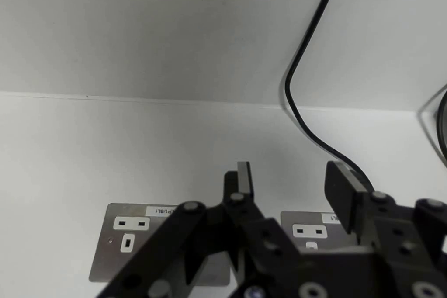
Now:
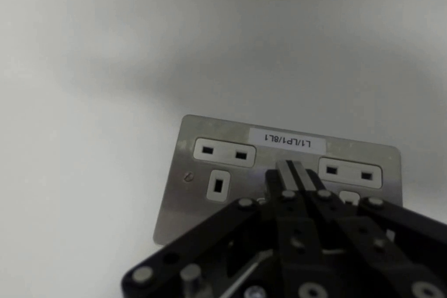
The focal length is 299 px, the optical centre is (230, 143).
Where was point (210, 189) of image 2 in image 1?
[123, 246]
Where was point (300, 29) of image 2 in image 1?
[179, 143]
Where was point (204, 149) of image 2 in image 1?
[120, 222]
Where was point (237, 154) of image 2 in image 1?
[139, 223]
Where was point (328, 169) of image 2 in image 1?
hidden
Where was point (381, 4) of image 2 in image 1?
[226, 122]
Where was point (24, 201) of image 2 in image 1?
[9, 268]
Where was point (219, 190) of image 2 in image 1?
[128, 246]
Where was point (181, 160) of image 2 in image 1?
[106, 230]
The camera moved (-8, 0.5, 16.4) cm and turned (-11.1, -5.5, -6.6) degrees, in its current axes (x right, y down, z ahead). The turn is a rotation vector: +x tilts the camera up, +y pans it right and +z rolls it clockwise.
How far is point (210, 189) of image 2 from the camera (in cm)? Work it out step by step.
Match in image 1: (123, 246)
Lens distortion: small
With the camera's turn undone = (123, 246) rotated by (11.1, 5.5, 6.6) degrees = (151, 172)
Shift in x = 151 - 210 = -59 px
Pixels from centre = 151 - 230 = -79 px
Depth = (focal length * move right - pixels from centre * move ahead) / shift = (299 * (-8) - (-79) * 16.4) / (-59) = (-2392 - (-1295.6)) / (-59) = -1096.4 / (-59) = 18.6 cm
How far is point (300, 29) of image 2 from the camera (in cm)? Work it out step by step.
Match in image 1: (179, 143)
Lens distortion: small
With the camera's turn undone = (179, 143) rotated by (11.1, 5.5, 6.6) degrees = (211, 80)
Shift in x = 211 - 300 = -89 px
Pixels from centre = 211 - 230 = -19 px
Depth = (focal length * move right - pixels from centre * move ahead) / shift = (299 * (-8) - (-19) * 16.4) / (-89) = (-2392 - (-311.6)) / (-89) = -2080.4 / (-89) = 23.4 cm
